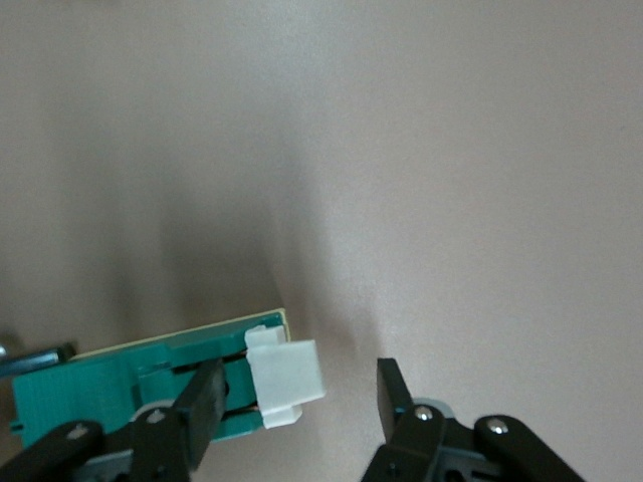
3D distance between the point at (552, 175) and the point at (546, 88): 5.4 centimeters
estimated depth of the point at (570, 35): 23.8 centimeters
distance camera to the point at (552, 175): 22.7 centimeters
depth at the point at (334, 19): 22.8 centimeters
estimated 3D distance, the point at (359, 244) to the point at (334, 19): 13.4 centimeters
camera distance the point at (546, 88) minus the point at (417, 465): 14.6 centimeters
